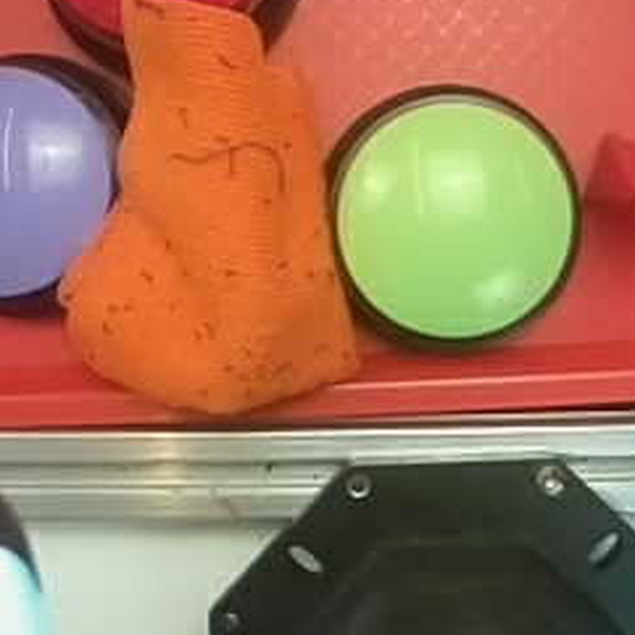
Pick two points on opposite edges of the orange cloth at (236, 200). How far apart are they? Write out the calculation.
Actual span: about 10.4 cm
Endpoints: (191, 408), (268, 56)
Span in pixels = sqrt((268 - 191)^2 + (408 - 56)^2) = 360 px
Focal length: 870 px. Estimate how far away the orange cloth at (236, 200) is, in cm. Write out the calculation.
Depth = focal length * actual span / span in pixels = 870 * 10.4 / 360 = 25.1 cm
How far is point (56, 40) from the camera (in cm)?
28.8
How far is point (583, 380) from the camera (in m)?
0.277
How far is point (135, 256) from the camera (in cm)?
25.4
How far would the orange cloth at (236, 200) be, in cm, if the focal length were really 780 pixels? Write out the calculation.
Depth = focal length * actual span / span in pixels = 780 * 10.4 / 360 = 22.5 cm
